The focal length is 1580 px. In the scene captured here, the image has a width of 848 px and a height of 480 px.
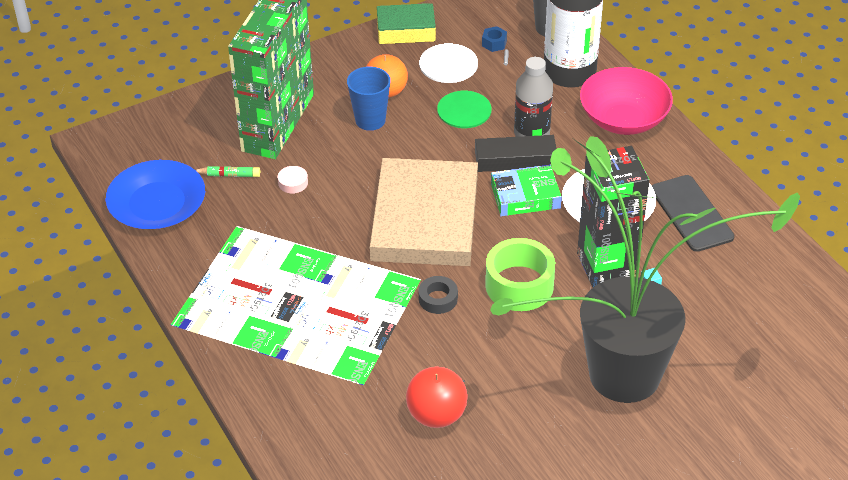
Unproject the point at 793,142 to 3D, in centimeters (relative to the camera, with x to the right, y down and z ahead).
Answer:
(82.9, -21.9, 355.1)

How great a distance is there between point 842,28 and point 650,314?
199.2cm

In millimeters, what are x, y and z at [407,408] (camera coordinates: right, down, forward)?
(-22, 226, 2127)

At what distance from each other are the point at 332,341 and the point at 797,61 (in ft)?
6.31

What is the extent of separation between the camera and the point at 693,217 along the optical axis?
1910 millimetres

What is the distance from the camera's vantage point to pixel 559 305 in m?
2.25

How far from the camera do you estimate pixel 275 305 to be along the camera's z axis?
7.406 feet

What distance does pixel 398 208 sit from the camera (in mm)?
2347

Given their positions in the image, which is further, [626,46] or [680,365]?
[626,46]

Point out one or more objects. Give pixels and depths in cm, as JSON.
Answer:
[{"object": "cup", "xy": [369, 96], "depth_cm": 244.9}, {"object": "coaster", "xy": [448, 63], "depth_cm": 262.0}]

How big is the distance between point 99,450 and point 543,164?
3.564 feet

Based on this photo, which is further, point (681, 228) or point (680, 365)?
point (681, 228)

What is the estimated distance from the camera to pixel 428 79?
2599 mm

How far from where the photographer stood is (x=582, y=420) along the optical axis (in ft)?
6.93

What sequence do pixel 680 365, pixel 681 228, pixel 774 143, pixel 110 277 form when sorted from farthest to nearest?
pixel 774 143 → pixel 110 277 → pixel 681 228 → pixel 680 365

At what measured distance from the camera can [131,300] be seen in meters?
3.24

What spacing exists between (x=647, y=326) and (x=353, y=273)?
0.46 meters

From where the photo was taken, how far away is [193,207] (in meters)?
2.37
